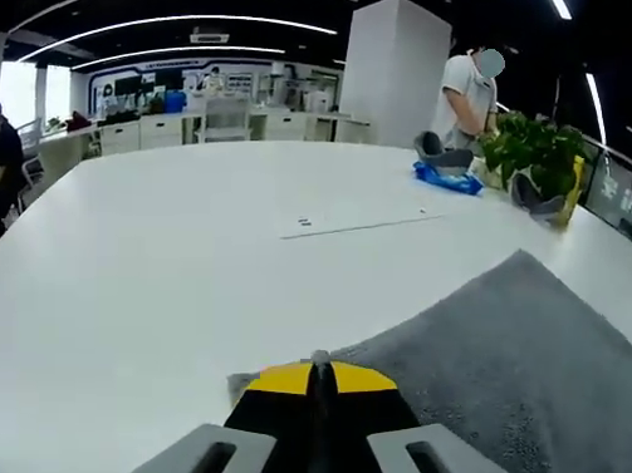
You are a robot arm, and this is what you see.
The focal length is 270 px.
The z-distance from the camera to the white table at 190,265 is 0.22 m.
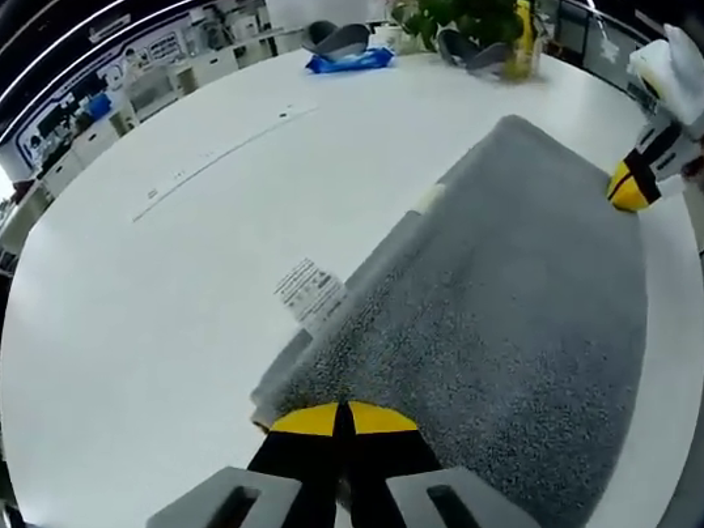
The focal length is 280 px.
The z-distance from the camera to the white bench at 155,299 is 0.18 m.
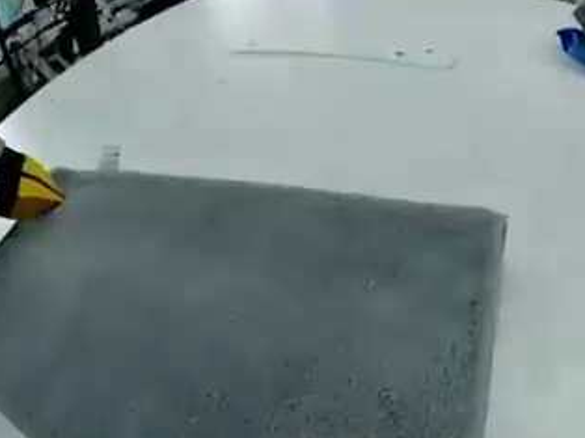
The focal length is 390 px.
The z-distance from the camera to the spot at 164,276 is 0.20 m.
